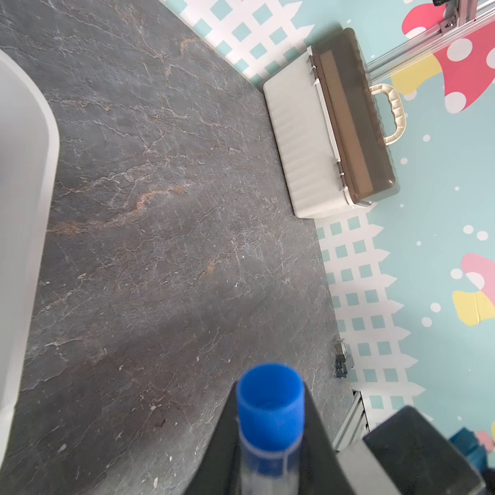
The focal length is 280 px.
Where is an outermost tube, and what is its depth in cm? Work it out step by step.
Pixel: (269, 390)
Edges: (238, 407), (304, 407)
Apparent size = 304 − 238 = 66 px
True size ≈ 1.6 cm
Depth = focal length × true size / apparent size = 280 × 1.6 / 66 = 6.8 cm
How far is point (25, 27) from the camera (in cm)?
23.6
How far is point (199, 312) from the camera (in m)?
0.32
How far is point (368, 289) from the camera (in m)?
0.70
